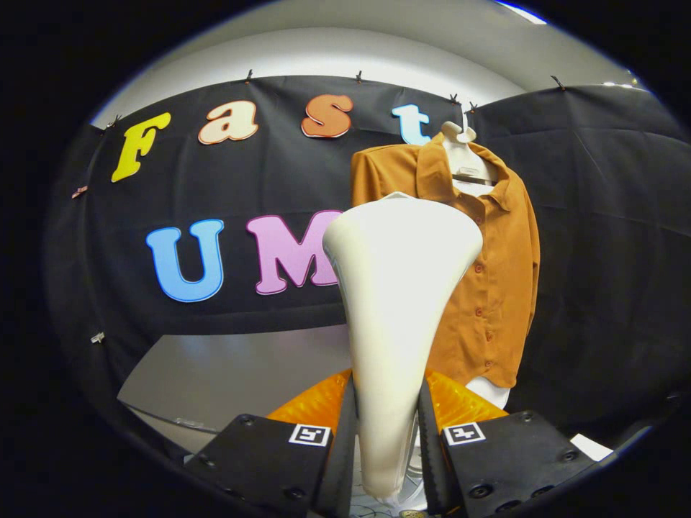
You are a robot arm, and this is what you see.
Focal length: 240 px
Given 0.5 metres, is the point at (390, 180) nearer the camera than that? Yes
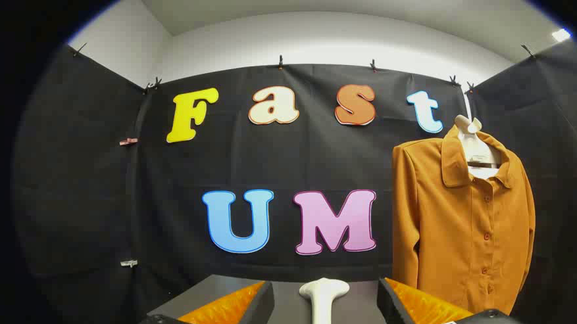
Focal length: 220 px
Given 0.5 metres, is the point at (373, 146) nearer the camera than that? No
